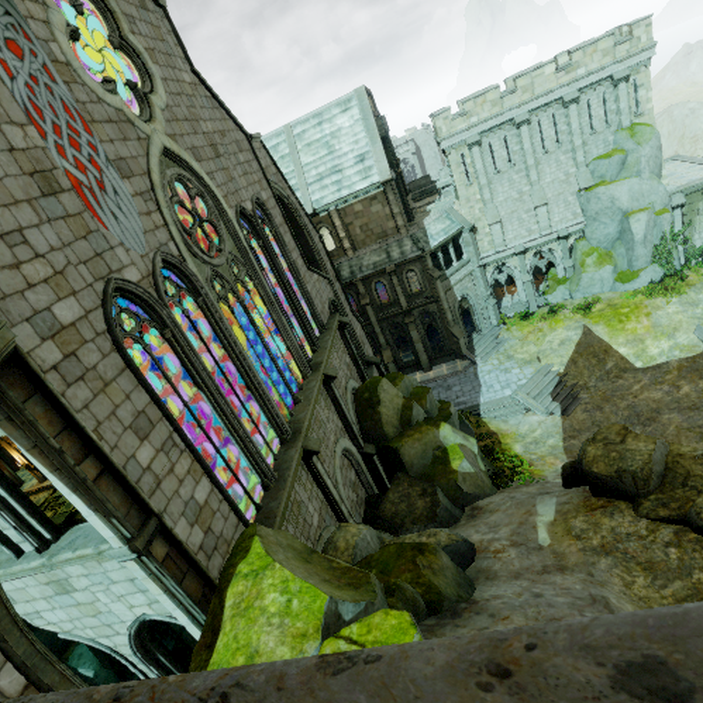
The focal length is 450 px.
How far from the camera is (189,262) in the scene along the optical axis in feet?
41.6

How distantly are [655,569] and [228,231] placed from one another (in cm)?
1669

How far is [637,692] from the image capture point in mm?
605

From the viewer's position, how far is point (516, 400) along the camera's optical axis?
2949cm

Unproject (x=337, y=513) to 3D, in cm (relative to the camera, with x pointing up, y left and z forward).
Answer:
(-591, 51, 1595)

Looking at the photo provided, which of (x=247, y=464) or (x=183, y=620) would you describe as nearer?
(x=183, y=620)

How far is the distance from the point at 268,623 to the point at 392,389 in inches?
674

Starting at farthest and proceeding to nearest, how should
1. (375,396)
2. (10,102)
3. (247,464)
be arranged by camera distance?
1. (375,396)
2. (247,464)
3. (10,102)

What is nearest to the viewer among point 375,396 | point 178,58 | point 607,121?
point 178,58

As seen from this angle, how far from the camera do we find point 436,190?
1815 inches

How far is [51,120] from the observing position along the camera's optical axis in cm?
960

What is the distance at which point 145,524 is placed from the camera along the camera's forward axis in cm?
839

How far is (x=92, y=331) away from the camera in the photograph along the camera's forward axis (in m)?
8.68

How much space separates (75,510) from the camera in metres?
26.4

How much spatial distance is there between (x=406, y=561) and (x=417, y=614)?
172cm

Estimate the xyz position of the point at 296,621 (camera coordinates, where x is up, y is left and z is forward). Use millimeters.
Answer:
(-4205, 852, 6705)

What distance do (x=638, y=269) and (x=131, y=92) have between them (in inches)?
1330

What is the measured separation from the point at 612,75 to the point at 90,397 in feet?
120

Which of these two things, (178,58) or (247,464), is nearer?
(247,464)

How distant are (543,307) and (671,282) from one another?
8639 millimetres

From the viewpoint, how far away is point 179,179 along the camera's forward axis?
46.0ft

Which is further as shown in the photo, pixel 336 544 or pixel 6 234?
pixel 336 544

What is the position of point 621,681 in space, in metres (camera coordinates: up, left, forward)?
(-0.48, -0.39, 0.62)
